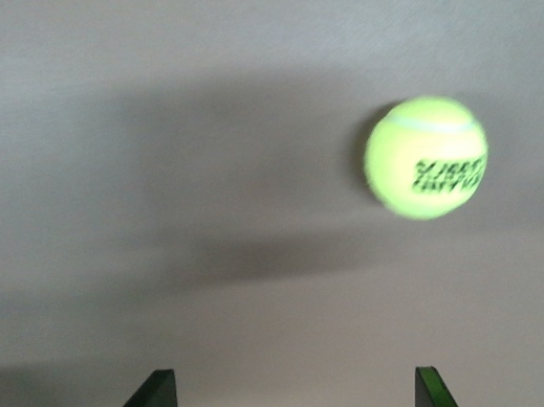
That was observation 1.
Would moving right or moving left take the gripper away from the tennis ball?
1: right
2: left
2
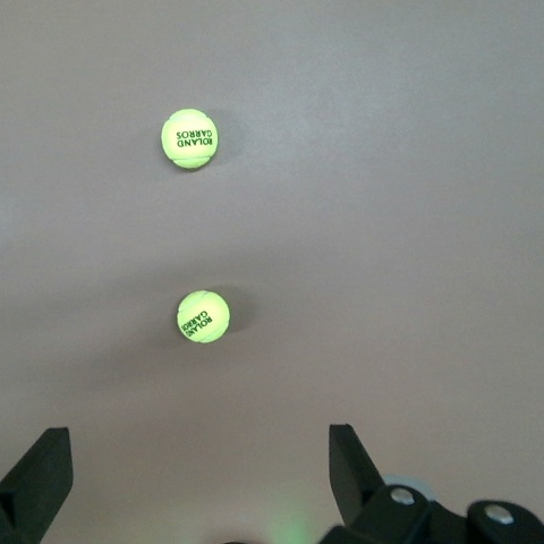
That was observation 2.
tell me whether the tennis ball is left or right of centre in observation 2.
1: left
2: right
1
